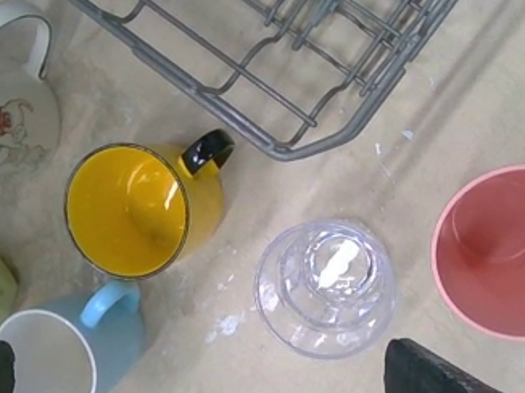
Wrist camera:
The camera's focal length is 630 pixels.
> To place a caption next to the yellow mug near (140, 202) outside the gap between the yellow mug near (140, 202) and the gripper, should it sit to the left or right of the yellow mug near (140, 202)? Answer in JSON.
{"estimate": "left"}
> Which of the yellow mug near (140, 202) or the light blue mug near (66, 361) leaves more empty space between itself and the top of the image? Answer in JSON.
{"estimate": "the light blue mug"}
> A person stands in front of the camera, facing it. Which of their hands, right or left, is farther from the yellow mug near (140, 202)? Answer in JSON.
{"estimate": "left"}
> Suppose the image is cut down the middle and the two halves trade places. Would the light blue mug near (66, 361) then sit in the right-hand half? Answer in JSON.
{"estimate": "yes"}
